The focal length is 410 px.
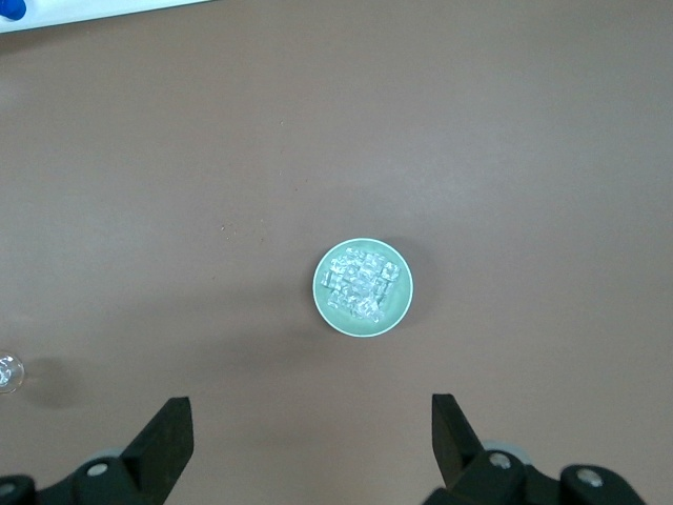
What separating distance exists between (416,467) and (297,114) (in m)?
0.559

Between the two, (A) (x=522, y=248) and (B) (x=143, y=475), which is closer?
(B) (x=143, y=475)

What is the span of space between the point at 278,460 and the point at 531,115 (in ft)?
2.087

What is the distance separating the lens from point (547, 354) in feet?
1.936

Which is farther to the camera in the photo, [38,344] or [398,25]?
[38,344]

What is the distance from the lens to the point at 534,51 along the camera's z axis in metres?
0.564

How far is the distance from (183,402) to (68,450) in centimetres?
68.4

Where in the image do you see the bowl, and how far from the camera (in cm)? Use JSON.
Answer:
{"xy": [319, 303], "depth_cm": 56.8}

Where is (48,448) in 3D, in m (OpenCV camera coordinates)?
(-0.472, 0.316, 0.656)

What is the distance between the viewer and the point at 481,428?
60.4 cm

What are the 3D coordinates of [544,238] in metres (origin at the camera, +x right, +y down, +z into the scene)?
(0.294, -0.023, 0.579)

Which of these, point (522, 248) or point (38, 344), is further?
point (38, 344)

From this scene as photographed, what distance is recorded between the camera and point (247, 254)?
2.005ft

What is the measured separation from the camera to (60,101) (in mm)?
615

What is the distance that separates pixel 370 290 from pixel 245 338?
20.7 cm

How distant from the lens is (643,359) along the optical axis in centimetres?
58.1

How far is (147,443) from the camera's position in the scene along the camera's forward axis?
0.377ft

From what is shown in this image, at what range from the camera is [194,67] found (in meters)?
0.598
